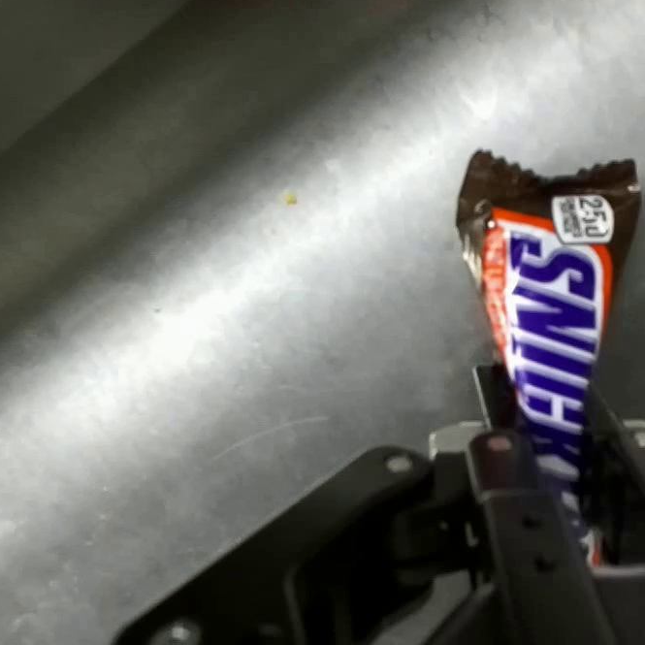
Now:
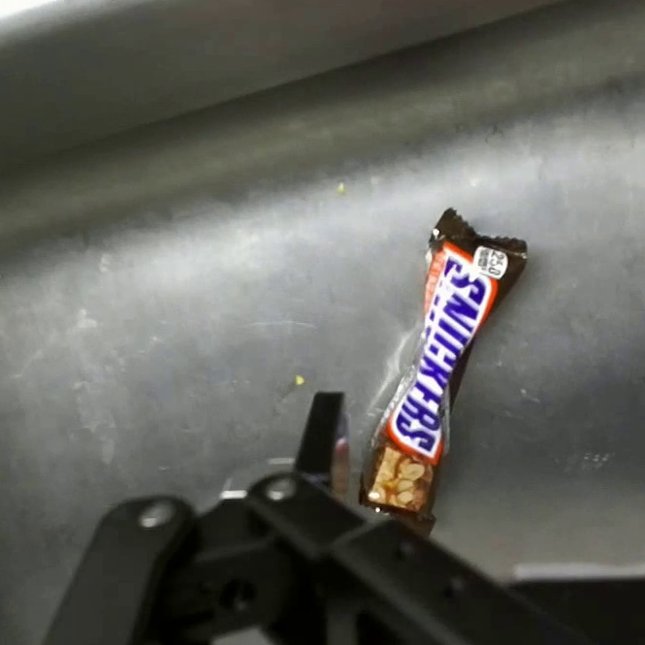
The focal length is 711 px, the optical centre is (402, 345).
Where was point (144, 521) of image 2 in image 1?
on the gripper
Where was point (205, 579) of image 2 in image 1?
on the gripper
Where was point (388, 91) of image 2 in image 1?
[305, 21]
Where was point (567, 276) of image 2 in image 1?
out of view
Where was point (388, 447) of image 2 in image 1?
hidden
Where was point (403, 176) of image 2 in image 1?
[375, 141]
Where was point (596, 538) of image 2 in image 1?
out of view
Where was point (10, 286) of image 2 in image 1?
out of view
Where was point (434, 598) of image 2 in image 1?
on the gripper
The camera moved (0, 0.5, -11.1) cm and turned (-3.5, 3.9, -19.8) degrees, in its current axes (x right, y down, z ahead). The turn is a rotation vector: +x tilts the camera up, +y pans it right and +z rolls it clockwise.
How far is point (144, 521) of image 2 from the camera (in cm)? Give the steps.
In image 1: it moves with the camera, so can't triangulate
Depth ≈ 10.6 cm
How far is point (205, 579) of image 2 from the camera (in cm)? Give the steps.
In image 1: it moves with the camera, so can't triangulate
Depth ≈ 11.2 cm
